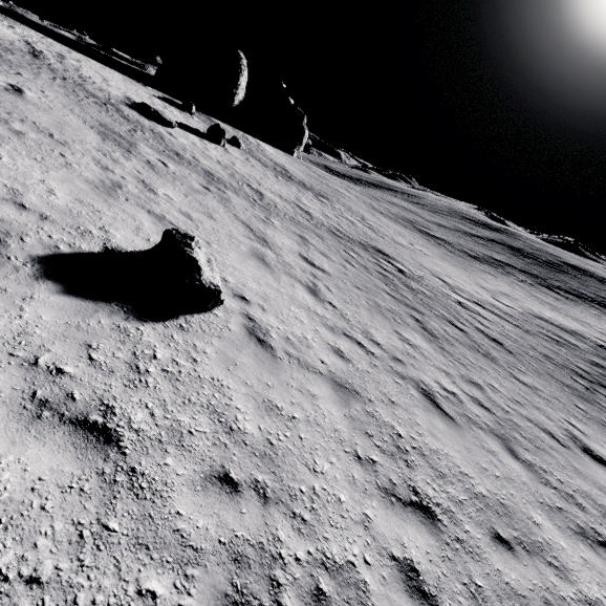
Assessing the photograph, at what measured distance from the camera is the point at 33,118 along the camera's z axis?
9488 mm

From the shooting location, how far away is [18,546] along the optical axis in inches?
91.6

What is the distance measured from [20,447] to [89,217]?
5141mm

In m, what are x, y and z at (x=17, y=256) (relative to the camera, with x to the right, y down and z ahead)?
(-4.02, -0.65, 4.74)

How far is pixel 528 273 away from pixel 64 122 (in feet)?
143

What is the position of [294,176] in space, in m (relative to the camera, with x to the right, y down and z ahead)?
(-0.83, -12.08, 32.36)

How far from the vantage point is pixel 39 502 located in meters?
2.59

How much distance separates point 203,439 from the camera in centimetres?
377

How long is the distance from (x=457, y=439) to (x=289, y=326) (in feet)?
13.1

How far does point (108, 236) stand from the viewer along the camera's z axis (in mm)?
6430

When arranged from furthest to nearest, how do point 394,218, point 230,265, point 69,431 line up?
point 394,218
point 230,265
point 69,431

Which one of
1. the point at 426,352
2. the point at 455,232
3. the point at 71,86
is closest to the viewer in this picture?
the point at 426,352

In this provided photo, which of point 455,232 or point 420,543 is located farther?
point 455,232

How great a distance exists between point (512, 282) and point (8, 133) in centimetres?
3506

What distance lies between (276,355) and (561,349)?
60.1ft

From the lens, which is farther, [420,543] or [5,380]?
[420,543]

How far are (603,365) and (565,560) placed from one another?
17713mm

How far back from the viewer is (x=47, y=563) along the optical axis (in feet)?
7.64

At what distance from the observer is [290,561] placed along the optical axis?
3143 millimetres

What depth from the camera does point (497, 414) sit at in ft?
27.2

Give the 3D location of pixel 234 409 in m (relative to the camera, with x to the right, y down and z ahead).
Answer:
(-0.90, 1.40, 4.38)

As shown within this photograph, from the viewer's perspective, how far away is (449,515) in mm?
4673

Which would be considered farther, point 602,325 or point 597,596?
point 602,325
